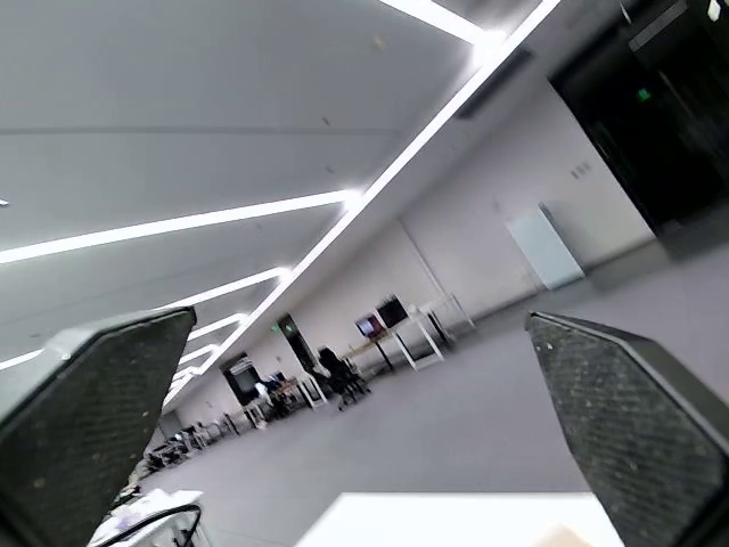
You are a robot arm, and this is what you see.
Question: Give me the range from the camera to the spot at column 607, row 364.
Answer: 65 mm

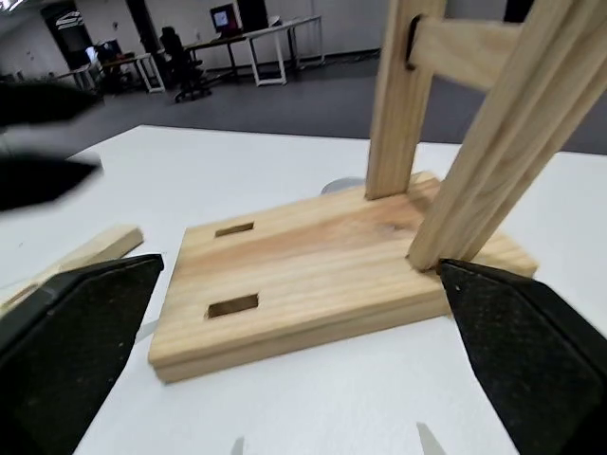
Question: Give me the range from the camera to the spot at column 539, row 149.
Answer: 115 mm

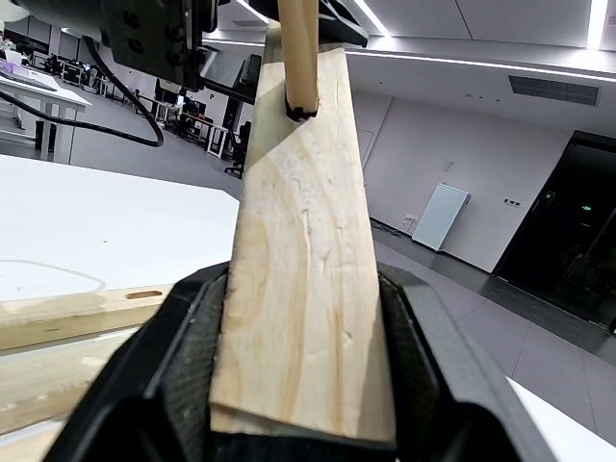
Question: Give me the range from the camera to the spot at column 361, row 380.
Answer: 67 mm

